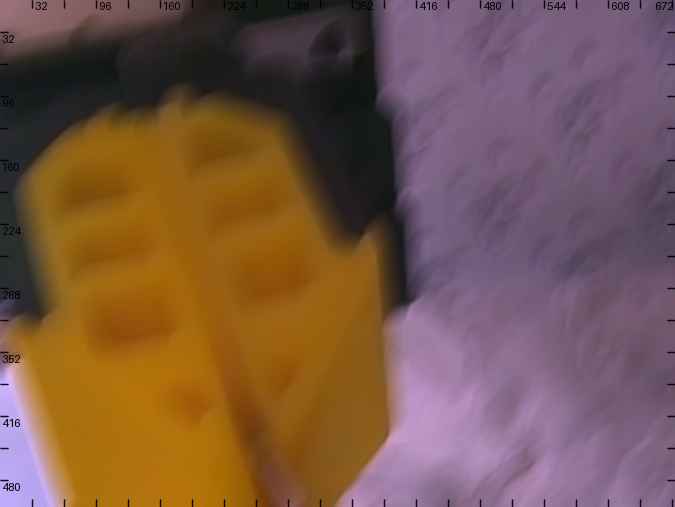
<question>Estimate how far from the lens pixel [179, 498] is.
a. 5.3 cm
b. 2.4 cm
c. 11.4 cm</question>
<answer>c. 11.4 cm</answer>
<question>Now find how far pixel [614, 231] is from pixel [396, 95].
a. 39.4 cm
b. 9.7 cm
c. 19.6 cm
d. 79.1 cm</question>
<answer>c. 19.6 cm</answer>
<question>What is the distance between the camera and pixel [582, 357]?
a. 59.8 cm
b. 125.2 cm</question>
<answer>a. 59.8 cm</answer>
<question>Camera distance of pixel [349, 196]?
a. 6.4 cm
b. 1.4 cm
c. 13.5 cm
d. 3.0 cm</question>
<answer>c. 13.5 cm</answer>
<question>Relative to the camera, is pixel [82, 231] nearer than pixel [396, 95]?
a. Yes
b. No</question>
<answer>a. Yes</answer>
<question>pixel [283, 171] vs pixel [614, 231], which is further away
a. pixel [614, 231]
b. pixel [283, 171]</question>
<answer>a. pixel [614, 231]</answer>
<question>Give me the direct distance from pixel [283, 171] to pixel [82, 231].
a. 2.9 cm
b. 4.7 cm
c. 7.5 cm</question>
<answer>a. 2.9 cm</answer>
